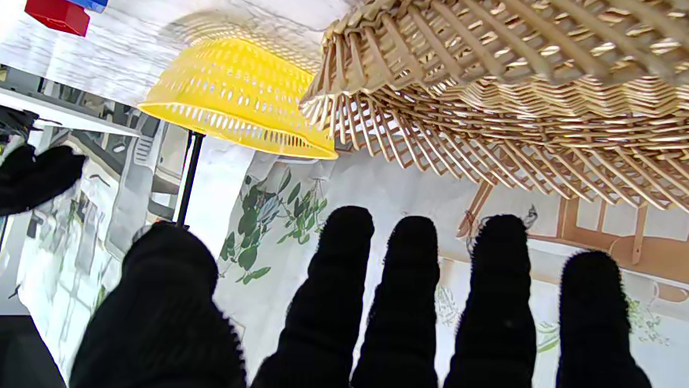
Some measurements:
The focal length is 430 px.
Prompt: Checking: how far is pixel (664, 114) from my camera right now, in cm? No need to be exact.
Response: 25 centimeters

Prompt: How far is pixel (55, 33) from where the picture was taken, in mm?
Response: 497 millimeters

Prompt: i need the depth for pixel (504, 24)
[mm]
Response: 138 millimeters

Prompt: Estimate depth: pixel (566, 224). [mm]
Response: 639 millimeters

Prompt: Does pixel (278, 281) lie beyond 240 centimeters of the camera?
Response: No

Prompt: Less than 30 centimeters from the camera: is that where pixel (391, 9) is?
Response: Yes

